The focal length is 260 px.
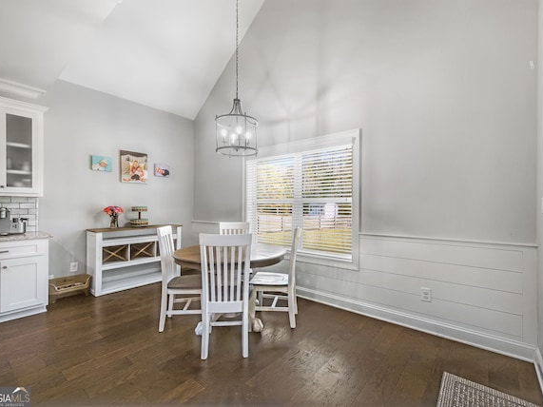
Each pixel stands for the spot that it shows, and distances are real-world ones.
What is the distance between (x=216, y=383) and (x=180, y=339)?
0.78m

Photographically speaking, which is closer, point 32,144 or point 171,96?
point 32,144

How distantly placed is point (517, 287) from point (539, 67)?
177 cm

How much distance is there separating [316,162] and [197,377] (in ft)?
8.81

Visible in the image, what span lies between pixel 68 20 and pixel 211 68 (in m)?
2.14

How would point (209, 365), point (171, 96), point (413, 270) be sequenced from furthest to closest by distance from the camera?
point (171, 96)
point (413, 270)
point (209, 365)

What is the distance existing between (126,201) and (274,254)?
3.00 m

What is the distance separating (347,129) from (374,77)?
62cm

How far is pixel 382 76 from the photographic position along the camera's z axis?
113 inches

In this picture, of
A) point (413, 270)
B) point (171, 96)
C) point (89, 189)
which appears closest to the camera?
point (413, 270)

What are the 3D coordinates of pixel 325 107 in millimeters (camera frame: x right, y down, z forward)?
(696, -1222, 3342)

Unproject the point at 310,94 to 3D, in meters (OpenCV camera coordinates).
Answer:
(0.52, -1.45, 3.49)

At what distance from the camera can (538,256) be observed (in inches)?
81.3

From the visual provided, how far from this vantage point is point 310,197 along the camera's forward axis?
359 centimetres

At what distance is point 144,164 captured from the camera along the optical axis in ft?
14.8

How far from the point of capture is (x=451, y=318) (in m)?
2.46

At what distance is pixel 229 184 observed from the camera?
457 centimetres

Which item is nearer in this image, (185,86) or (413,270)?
(413,270)

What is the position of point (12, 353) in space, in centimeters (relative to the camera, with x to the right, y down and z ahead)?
(-216, 125, 222)

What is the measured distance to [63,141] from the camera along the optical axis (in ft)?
12.1

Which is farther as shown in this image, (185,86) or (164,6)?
(185,86)

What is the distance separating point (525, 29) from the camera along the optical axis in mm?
2143

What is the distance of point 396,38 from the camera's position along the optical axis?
2794 mm
